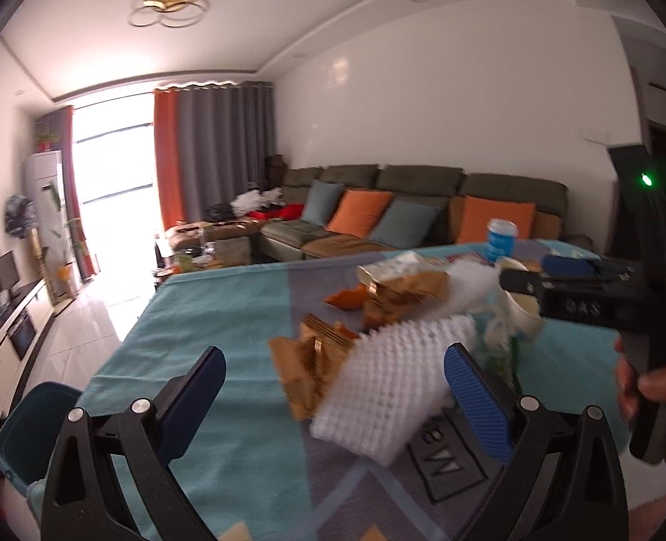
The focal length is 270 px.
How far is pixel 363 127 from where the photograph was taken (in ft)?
7.542

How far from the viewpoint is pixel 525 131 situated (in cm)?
122.4

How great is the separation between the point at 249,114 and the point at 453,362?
13.383 feet

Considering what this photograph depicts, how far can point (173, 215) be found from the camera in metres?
3.063

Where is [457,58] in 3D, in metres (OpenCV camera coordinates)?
(0.926, -1.568, 1.371)

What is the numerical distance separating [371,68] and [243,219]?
2041mm

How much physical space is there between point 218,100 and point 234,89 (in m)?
0.289

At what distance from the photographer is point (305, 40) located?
2.083 metres

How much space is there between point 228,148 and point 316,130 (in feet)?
4.364

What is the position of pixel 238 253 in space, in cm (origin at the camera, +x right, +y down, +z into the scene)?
(-41.9, -7.7, 114.2)

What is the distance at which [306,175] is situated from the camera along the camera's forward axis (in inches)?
111.43

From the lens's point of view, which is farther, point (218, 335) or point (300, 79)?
point (300, 79)

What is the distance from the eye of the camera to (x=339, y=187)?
2290 millimetres

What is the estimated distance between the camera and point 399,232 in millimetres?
1737

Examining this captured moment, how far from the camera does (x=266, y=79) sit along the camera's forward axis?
3.059 m

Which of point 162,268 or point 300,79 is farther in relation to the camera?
point 300,79

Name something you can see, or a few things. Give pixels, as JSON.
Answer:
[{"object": "blue bin", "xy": [35, 432]}]

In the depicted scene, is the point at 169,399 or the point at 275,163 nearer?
the point at 169,399
